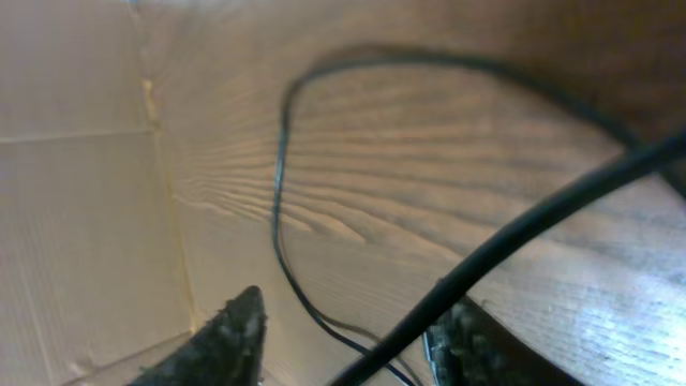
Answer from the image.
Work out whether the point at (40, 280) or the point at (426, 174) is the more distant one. the point at (40, 280)
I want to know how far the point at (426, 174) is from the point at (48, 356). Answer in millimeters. 670 mm
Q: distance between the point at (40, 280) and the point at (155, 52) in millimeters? 395 mm
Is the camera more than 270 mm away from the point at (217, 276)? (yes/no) yes
